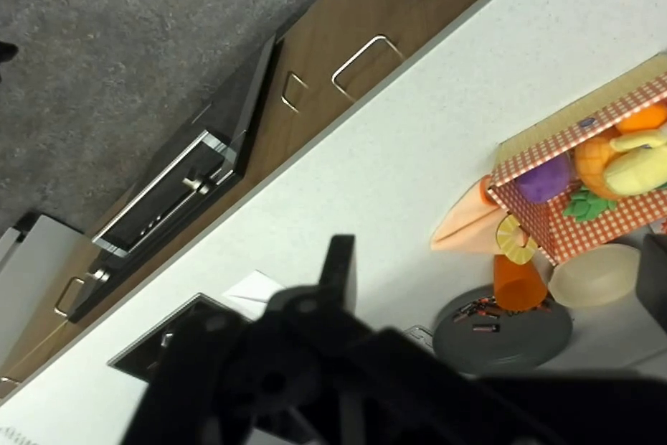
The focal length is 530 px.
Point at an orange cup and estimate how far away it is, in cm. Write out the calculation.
Pixel: (519, 288)
Edge pixels: (493, 283), (543, 283)
Apparent span = 543 - 493 = 50 px
Actual span ≈ 7.5 cm
Depth = focal length · actual span / apparent span = 530 · 7.5 / 50 = 79.5 cm
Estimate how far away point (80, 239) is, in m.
1.957
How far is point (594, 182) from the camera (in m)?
0.642
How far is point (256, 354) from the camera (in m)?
0.111
